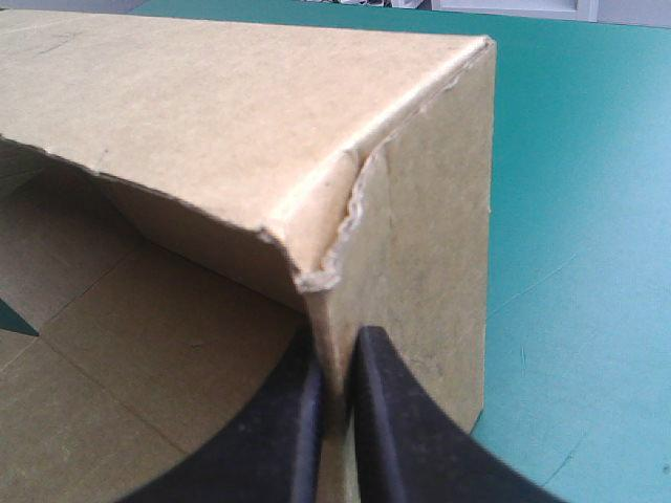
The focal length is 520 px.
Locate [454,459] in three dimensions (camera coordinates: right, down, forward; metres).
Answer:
(0.016, 0.031, 0.069)

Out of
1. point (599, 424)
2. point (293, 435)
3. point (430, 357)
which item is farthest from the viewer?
point (599, 424)

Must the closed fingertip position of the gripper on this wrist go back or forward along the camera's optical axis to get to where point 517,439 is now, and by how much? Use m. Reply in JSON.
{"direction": "forward", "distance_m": 0.113}

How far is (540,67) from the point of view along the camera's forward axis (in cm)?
48.7

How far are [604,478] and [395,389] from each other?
18.1 centimetres

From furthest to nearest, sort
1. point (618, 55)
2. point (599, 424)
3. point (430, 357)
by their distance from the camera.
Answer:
point (618, 55) > point (599, 424) > point (430, 357)

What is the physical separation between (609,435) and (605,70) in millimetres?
341

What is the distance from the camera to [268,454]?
0.070 metres

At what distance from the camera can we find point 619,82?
0.435 m

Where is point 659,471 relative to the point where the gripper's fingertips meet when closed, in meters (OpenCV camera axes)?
(0.134, 0.069, 0.094)

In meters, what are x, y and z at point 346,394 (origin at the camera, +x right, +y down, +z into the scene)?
(0.002, 0.033, 0.102)

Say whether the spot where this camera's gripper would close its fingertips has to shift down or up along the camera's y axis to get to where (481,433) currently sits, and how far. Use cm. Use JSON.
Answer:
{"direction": "down", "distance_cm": 6.3}

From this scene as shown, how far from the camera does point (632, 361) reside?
252 mm

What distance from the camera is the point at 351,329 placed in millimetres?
104

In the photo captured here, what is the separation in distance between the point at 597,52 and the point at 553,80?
0.063 meters

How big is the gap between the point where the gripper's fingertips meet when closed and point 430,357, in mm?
46

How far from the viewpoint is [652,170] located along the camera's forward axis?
1.132 ft

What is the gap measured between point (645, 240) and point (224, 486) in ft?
1.024

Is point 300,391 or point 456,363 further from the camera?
point 456,363

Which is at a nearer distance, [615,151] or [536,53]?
[615,151]

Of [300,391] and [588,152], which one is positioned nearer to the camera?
[300,391]

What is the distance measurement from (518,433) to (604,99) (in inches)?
11.78

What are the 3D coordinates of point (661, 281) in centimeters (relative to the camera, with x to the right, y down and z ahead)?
(17.6, 2.9, 28.1)

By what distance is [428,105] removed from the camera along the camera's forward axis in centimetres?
11.8

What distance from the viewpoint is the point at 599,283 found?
287mm

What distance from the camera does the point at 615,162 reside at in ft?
1.172

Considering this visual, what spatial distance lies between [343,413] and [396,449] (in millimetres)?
30
